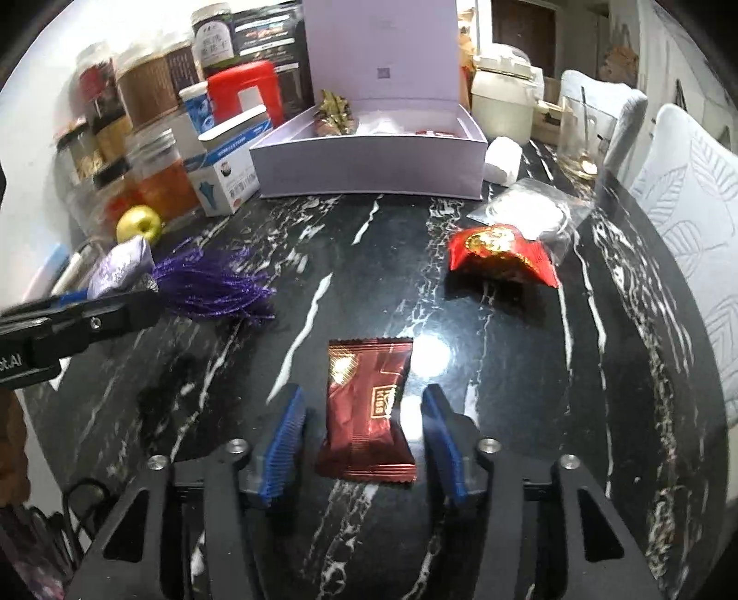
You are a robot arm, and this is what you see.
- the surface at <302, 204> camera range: 0.249 meters
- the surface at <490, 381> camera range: 0.128 meters
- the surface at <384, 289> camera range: 0.172 meters
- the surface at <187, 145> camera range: 0.192 meters
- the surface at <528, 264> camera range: 0.138 meters
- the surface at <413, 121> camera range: 0.354 meters
